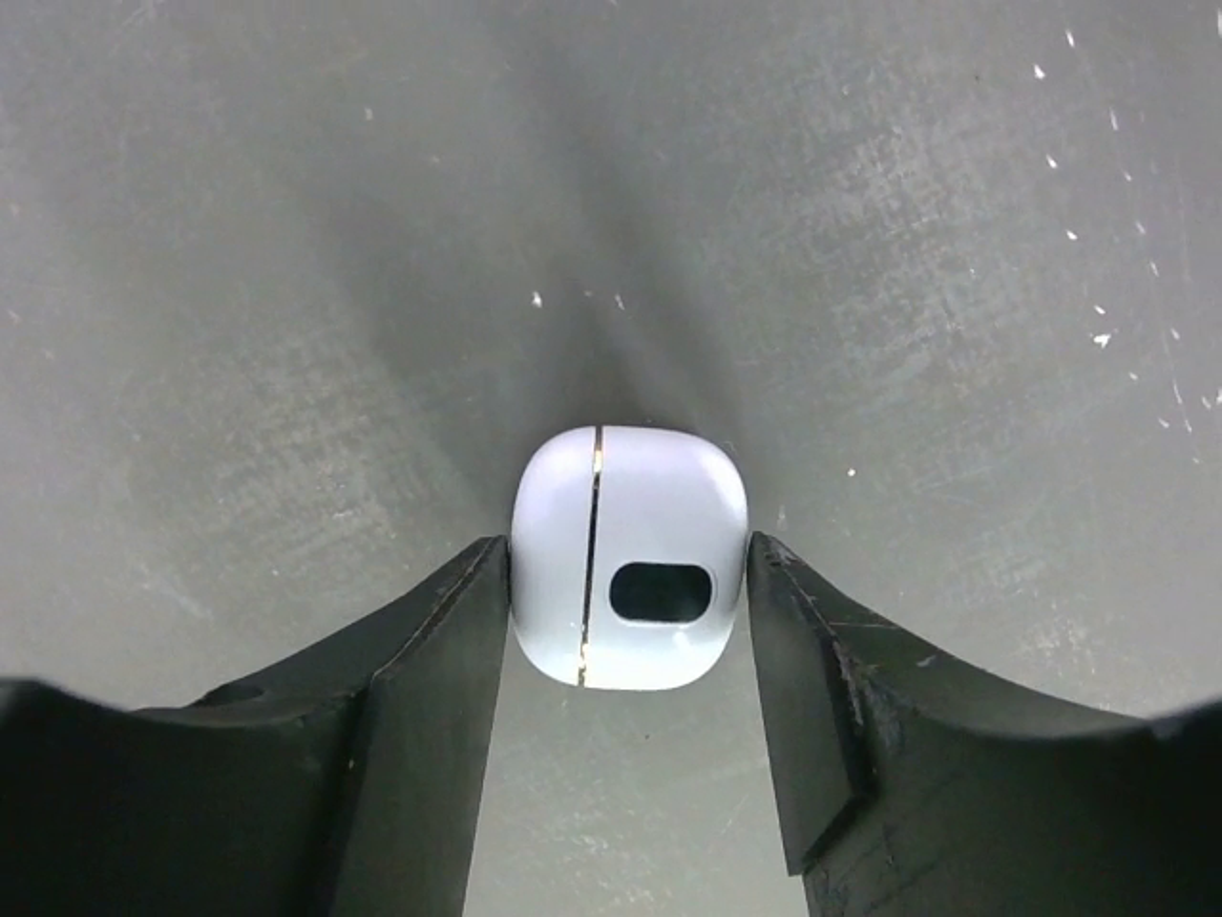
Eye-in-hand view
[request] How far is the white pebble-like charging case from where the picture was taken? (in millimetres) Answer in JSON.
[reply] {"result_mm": 135}
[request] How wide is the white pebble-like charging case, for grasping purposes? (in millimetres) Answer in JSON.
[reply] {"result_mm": 44}
